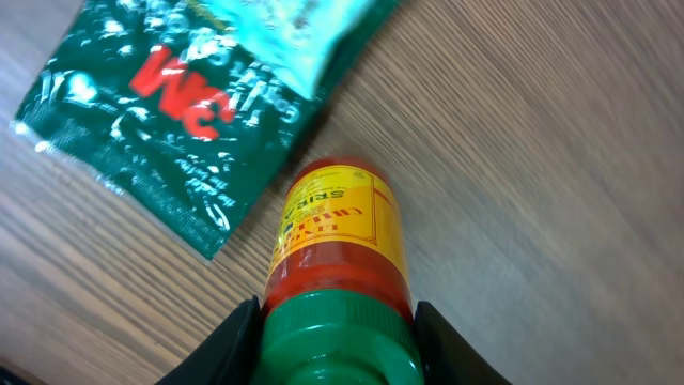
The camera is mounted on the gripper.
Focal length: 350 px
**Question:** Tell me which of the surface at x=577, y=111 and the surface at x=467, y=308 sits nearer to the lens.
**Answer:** The surface at x=577, y=111

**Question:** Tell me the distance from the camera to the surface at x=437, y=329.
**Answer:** Roughly 7.4 centimetres

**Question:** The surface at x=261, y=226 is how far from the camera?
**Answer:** Roughly 22.8 centimetres

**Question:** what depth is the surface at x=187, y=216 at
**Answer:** Roughly 21.0 centimetres

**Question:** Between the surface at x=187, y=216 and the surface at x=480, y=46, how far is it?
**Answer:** Roughly 19.8 centimetres

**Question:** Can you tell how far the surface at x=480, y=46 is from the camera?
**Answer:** Roughly 19.4 centimetres

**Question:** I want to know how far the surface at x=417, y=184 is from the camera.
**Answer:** Roughly 21.8 centimetres

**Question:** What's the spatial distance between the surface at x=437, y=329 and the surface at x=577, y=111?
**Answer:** Roughly 19.2 centimetres

